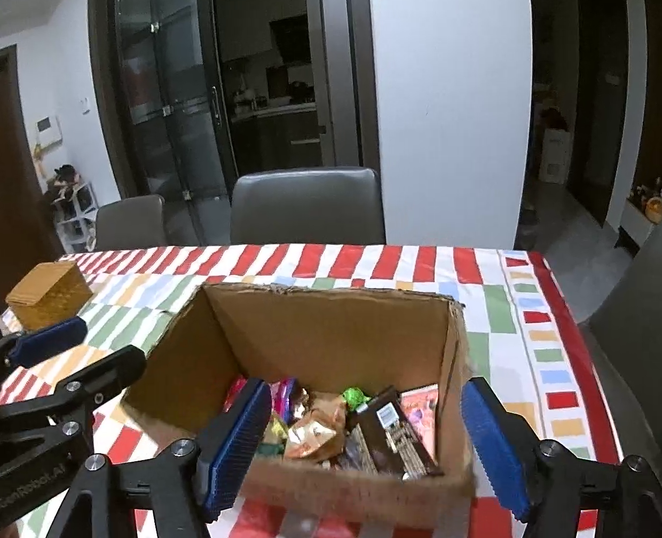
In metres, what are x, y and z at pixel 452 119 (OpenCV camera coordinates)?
(0.445, -0.577, 1.097)

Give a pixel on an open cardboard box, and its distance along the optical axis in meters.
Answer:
[330,330], 0.288 meters

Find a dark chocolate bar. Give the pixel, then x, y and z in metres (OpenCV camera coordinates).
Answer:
[394, 437], at (0.051, 0.140, 0.246)

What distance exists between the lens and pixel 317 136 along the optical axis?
3.231 m

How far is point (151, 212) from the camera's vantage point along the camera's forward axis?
797 millimetres

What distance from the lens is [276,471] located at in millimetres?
155

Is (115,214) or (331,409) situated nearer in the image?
(331,409)

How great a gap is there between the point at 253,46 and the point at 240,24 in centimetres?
33.8

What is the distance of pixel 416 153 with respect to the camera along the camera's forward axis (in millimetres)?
1217

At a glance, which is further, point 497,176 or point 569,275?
point 569,275

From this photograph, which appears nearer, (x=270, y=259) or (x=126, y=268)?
(x=270, y=259)

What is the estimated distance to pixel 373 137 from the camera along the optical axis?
1.225 meters

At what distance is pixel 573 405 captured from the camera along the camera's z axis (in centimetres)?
27.3

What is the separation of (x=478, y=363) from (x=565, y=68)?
354.0 cm

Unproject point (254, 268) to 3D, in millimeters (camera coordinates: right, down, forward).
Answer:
(-143, -2, 604)

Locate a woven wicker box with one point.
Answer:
(49, 293)

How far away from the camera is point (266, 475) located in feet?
0.548

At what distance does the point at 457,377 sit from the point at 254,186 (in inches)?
27.07

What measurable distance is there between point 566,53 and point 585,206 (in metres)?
1.620

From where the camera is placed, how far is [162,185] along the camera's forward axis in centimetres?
176.4

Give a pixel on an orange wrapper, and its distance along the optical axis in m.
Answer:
(316, 432), 0.254 m

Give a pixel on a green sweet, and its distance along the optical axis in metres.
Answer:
(354, 397), 0.310 metres
